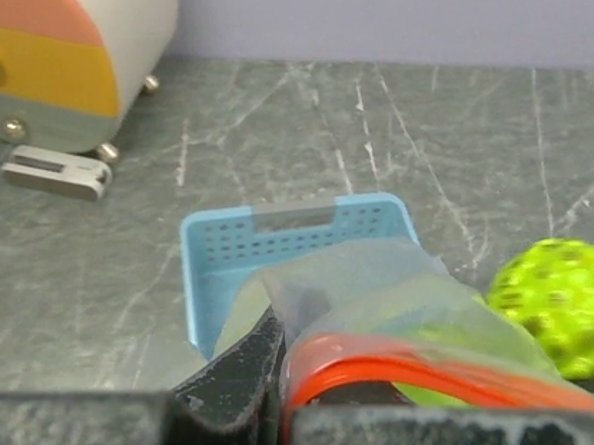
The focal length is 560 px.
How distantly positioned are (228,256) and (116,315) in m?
0.117

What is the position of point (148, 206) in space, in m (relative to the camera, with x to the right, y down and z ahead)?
(-0.158, -0.017, 0.610)

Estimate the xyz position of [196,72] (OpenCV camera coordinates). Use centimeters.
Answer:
(-13.0, -19.6, 74.2)

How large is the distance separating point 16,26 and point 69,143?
0.140 m

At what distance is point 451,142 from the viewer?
2.310 feet

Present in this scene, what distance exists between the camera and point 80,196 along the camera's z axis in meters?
0.605

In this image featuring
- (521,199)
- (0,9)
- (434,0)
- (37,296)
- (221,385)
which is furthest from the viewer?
(434,0)

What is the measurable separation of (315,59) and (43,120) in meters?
0.366

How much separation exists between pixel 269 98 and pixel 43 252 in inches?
12.90

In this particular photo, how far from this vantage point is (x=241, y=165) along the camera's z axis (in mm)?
654

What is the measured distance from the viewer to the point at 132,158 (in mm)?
648

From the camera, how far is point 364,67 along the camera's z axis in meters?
0.776

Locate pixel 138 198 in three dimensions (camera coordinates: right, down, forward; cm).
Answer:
(-17.1, -2.6, 61.5)

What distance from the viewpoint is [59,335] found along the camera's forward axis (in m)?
0.518

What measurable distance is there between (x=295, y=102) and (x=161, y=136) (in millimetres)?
175

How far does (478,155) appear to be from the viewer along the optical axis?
27.33 inches

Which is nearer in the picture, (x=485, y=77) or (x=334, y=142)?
(x=334, y=142)

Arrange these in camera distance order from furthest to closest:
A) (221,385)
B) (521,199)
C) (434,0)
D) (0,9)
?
(434,0), (521,199), (0,9), (221,385)

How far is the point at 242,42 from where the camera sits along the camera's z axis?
2.469 ft

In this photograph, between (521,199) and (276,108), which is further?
(276,108)

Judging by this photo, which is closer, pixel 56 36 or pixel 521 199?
pixel 56 36

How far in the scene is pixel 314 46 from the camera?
0.763 metres

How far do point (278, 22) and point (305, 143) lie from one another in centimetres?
17.2
